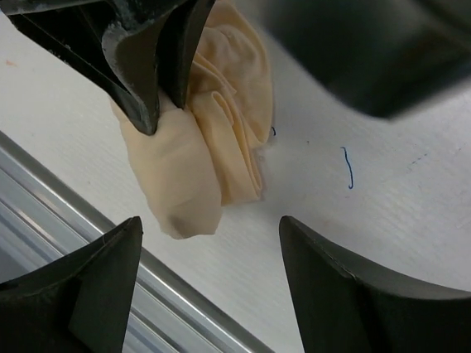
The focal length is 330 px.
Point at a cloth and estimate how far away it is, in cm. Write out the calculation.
Location: (195, 166)
Edges: (143, 191), (268, 67)
Apparent size = sqrt((268 - 143)**2 + (191 - 67)**2) = 176 px
Real size ~ 9.1 cm
Distance from the camera = focal length * real size / apparent size = 330 * 9.1 / 176 = 17.1 cm
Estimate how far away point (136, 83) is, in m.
0.117
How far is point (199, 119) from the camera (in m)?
0.171
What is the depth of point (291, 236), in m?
0.128
